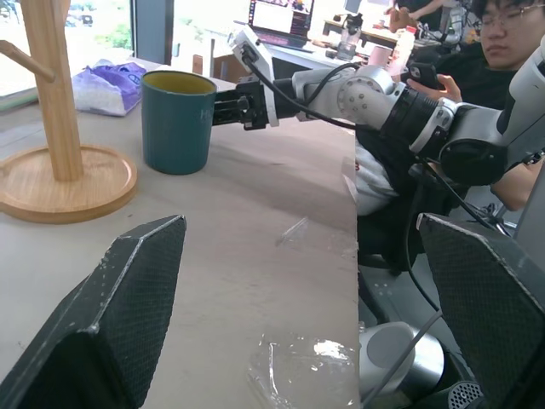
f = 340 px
**Question:** Distance of the point at column 148, row 352 from the lens?
**Answer:** ~7.2 cm

**Question:** From the camera, how far is the point at column 144, row 219?
**Answer:** ~30.6 cm

**Question:** Has the point at column 453, row 328 got more than 16 cm of space between it and the camera?
**Answer:** nope

**Question:** What depth would a depth sensor at the camera report for the point at column 328, row 381?
**Answer:** ~21.2 cm

**Question:** How much extra distance from the camera does the point at column 235, row 327 have compared with the point at column 252, row 392?
**Answer:** ~3.5 cm

**Question:** 8.5 cm: is the point at column 512, row 365 farther than that from the camera?
**Answer:** nope

**Question:** How far is it from the point at column 512, row 365 over to the point at column 235, row 327?
**Answer:** ~19.2 cm

